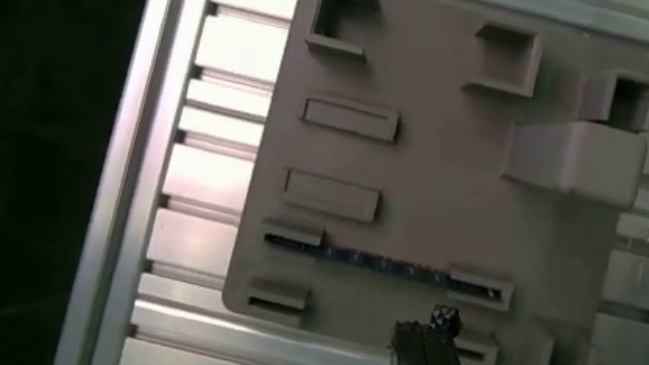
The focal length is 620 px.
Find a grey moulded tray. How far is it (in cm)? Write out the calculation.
Position in the image: (454, 145)
Opposite edges: (265, 135), (615, 221)
Size in pixels = sqrt((615 - 265)^2 + (221 - 135)^2) = 360 px
Actual size: about 21.5 cm
Depth = focal length * actual size / size in pixels = 620 * 21.5 / 360 = 37.0 cm
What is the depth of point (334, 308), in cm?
36.2
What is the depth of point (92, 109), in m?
1.180
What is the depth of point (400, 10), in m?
0.370
